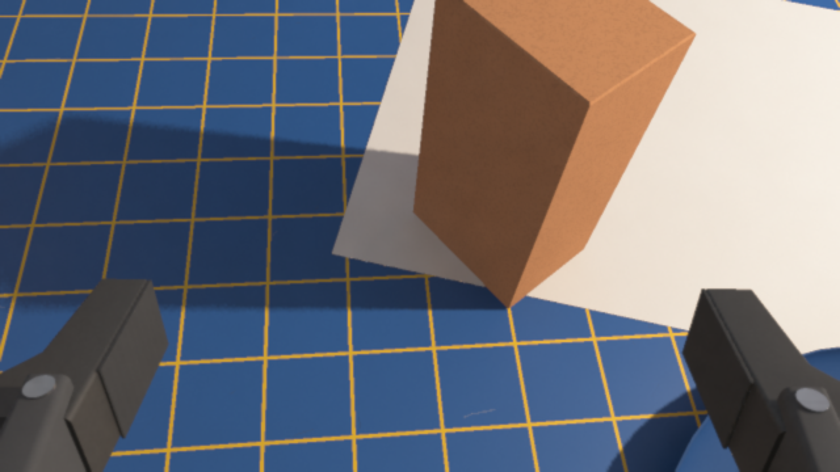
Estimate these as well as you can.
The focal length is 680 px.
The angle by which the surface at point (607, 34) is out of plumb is 90 deg.
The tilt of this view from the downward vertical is 32 deg.
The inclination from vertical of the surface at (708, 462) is 60 deg.
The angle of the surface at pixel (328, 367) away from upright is 90 deg.
